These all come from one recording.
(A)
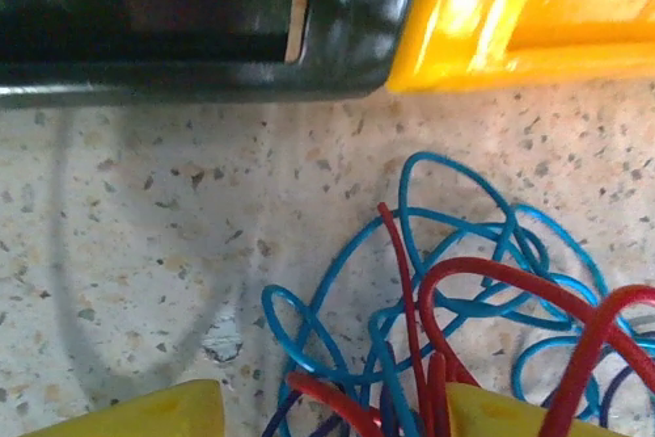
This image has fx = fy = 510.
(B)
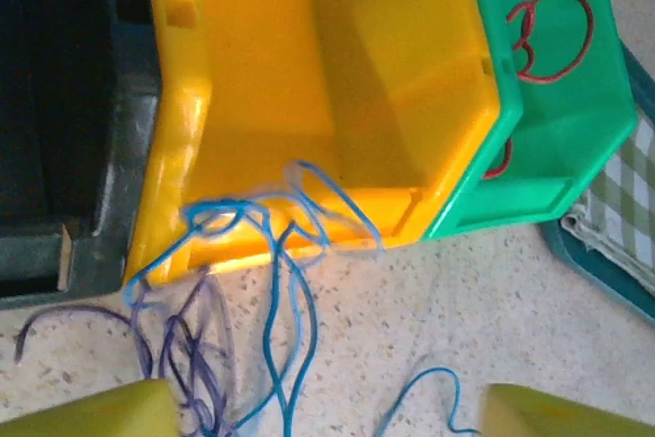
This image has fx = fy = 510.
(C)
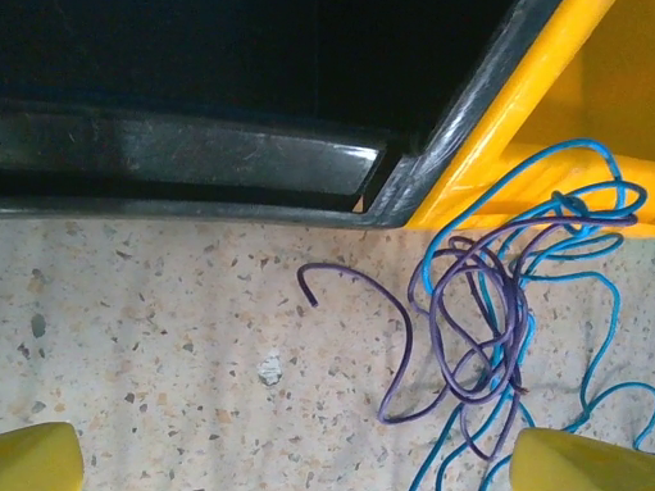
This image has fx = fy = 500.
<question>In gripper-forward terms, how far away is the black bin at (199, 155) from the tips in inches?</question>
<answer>Estimated 1.2 inches.</answer>
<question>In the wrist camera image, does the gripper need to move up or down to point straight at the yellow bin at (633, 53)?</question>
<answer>The answer is up.</answer>
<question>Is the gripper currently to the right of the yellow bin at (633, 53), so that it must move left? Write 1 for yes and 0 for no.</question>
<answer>0</answer>
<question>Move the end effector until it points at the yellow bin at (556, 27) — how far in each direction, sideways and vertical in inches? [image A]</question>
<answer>Shift 1.4 inches to the right and 2.5 inches up.</answer>
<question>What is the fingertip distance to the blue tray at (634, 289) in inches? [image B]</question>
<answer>Looks like 14.7 inches.</answer>
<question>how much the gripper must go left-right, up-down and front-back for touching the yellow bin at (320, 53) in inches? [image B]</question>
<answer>It's 0.2 inches to the left, 1.4 inches up and 7.0 inches forward.</answer>
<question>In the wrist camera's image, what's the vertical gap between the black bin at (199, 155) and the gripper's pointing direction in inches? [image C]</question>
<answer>Estimate: 1.9 inches up.</answer>
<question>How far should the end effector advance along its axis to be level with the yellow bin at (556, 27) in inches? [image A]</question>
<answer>0.6 inches ahead.</answer>
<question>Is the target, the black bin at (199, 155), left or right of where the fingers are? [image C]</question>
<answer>I'd say left.</answer>
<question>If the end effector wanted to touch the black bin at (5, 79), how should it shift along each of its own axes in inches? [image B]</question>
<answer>Roughly 3.9 inches to the left, 1.6 inches up and 3.5 inches forward.</answer>
